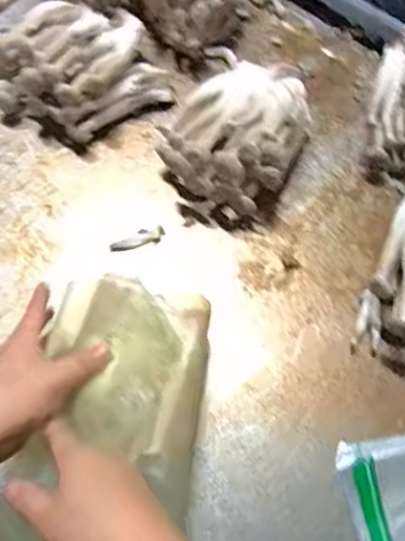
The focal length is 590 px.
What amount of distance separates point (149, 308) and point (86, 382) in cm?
7.9

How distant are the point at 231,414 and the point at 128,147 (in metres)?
0.327

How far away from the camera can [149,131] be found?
0.689 m

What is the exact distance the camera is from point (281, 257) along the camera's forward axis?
627mm

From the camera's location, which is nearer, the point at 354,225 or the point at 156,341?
the point at 156,341

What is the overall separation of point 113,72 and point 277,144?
0.718ft

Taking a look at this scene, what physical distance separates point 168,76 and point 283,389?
1.329ft

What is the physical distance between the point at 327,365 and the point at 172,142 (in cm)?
27.9

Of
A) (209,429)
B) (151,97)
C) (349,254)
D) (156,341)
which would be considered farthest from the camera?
(151,97)

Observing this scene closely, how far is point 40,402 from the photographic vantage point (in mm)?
451

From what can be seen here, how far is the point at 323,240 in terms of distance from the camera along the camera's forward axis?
2.080 feet

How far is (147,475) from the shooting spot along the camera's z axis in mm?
467

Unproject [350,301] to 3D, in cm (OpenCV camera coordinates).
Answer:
(15.3, 3.2, 59.8)

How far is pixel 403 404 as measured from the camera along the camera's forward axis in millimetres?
561

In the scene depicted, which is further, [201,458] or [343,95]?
[343,95]

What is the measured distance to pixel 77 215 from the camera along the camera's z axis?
649 millimetres

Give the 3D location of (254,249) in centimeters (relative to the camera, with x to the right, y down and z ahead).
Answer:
(5.7, -2.3, 63.1)

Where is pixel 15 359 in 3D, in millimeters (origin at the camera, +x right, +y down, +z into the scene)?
(-143, 68, 463)

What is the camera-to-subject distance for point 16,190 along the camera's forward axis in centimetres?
66.0

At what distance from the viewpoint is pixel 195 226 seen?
64.1 centimetres

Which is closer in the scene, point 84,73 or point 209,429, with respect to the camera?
point 209,429

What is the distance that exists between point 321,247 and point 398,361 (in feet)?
0.468

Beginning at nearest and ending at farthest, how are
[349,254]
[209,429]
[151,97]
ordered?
[209,429], [349,254], [151,97]
